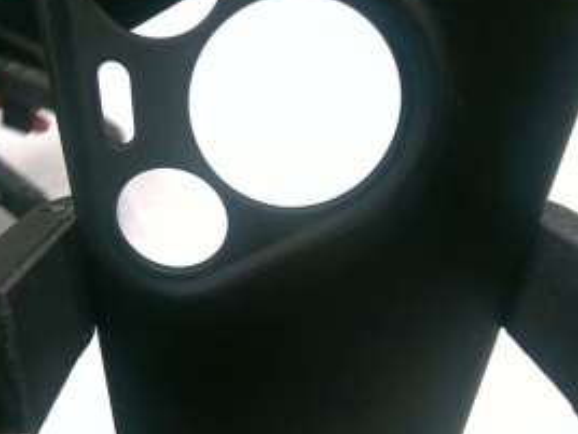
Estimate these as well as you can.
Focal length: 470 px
**Question:** How far from the camera would you say the point at (93, 130) is? Reply in plain English.
**Answer:** Seen from the camera, the point at (93, 130) lies at a depth of 7.1 cm.

**Question:** How far from the camera would you say the point at (152, 294) is? Reply in plain English.
**Answer:** Seen from the camera, the point at (152, 294) lies at a depth of 7.7 cm.

**Question:** How far from the camera would you say the point at (177, 294) is? Reply in plain English.
**Answer:** Seen from the camera, the point at (177, 294) lies at a depth of 7.7 cm.

**Question:** How far from the camera would you say the point at (449, 419) is? Reply in plain English.
**Answer:** Seen from the camera, the point at (449, 419) lies at a depth of 9.5 cm.

**Question:** How far from the camera would you say the point at (322, 225) is? Reply in plain English.
**Answer:** Seen from the camera, the point at (322, 225) lies at a depth of 7.7 cm.

